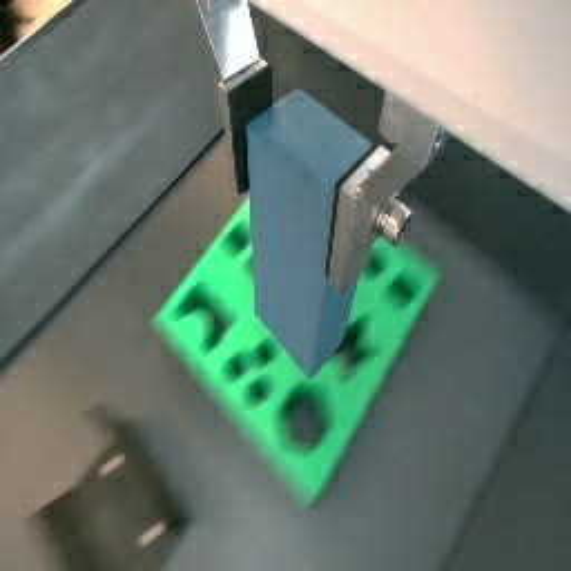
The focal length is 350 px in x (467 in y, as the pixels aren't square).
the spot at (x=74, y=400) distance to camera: 0.430m
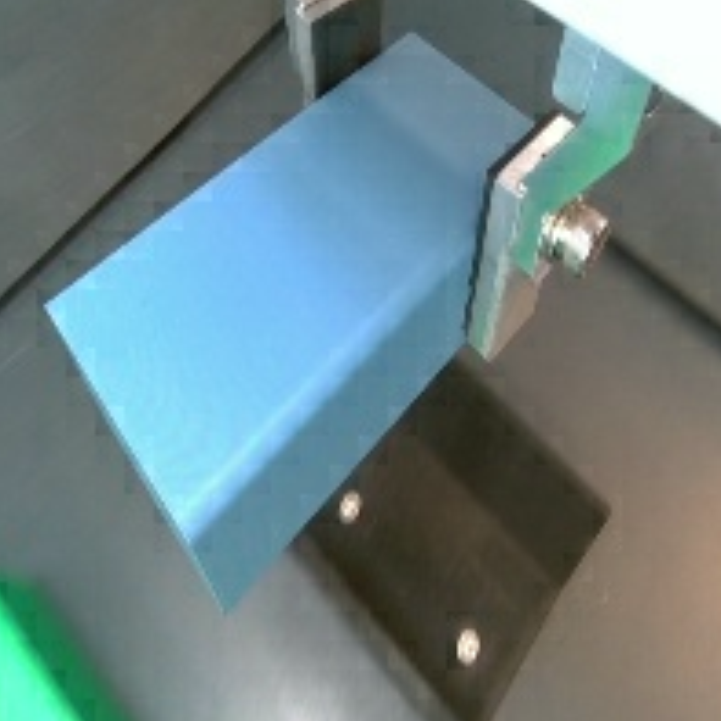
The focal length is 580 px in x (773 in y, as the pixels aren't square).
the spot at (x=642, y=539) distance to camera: 0.286m
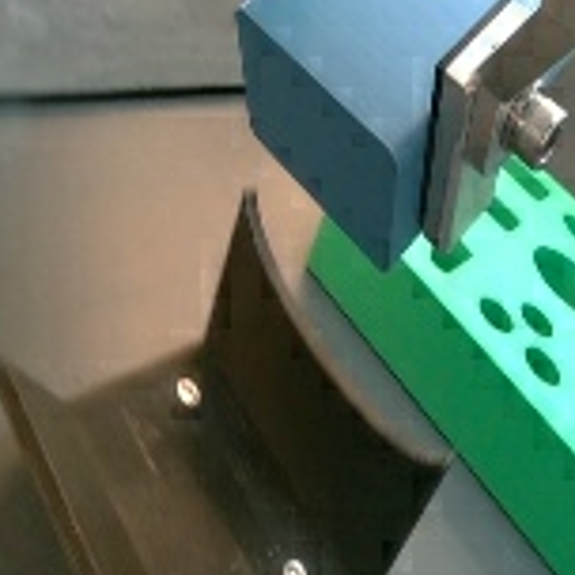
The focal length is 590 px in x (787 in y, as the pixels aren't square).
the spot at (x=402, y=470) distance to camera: 0.217m
